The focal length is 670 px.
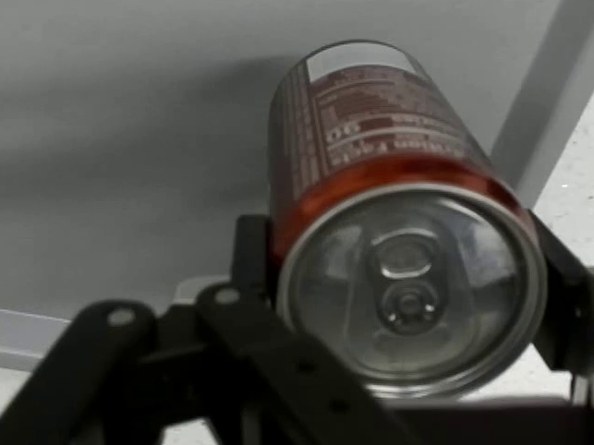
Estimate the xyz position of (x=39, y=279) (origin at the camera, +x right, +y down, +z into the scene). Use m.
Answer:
(-0.115, 0.025, 0.297)

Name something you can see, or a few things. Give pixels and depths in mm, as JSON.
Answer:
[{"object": "dark red can", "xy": [374, 120], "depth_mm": 154}]

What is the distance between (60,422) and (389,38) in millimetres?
200

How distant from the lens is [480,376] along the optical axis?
0.153m

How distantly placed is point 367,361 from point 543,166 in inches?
6.06

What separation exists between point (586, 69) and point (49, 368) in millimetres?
222

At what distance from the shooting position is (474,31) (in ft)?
0.837

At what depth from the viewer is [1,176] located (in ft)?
0.882

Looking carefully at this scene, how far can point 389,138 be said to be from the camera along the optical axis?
14.7 cm

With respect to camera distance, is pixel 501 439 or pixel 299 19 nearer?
pixel 501 439

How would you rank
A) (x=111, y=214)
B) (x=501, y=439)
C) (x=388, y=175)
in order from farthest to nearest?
(x=111, y=214) → (x=388, y=175) → (x=501, y=439)

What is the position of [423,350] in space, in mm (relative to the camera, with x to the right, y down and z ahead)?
(28, 28, 152)

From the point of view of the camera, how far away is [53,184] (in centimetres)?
27.2

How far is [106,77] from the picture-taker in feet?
0.822

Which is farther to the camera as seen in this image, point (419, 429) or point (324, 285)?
point (324, 285)

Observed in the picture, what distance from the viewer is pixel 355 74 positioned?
7.00 inches

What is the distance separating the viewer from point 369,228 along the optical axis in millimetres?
142

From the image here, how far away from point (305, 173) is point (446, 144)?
31 mm
